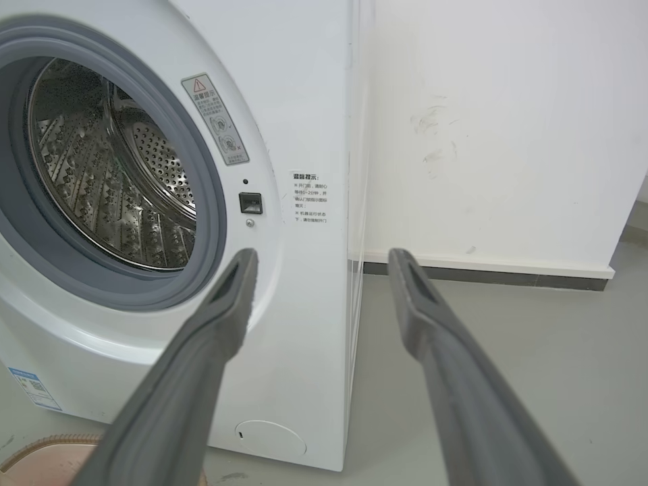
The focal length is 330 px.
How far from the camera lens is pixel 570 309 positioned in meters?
0.866

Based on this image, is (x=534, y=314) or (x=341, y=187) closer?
(x=341, y=187)

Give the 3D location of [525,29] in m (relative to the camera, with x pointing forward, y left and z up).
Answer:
(0.667, -0.414, 0.440)

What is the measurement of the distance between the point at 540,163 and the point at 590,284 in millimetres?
403

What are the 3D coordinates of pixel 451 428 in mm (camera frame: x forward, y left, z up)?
(68, -26, -38)

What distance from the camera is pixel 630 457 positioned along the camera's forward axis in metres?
0.540

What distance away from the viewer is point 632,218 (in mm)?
1139

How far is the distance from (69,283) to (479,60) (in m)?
0.866

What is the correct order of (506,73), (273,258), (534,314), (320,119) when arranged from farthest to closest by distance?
(534,314), (506,73), (273,258), (320,119)

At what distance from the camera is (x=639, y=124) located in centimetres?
71.0

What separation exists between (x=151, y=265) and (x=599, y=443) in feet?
2.684

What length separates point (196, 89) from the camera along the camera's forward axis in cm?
28.5

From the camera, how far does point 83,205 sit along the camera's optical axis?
24.61 inches

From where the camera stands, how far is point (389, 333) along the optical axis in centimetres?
82.0

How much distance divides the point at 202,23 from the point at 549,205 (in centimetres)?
89.3

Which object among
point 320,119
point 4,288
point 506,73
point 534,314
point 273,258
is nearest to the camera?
point 320,119

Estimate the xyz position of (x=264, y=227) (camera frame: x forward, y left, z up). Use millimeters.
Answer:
(342, 61, 16)

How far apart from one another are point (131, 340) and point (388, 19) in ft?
2.570

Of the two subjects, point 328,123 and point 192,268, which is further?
point 192,268

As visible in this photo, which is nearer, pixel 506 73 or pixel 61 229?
pixel 61 229

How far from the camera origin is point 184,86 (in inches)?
11.23

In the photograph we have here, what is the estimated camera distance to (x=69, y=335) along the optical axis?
1.566 ft

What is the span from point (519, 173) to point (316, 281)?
709mm
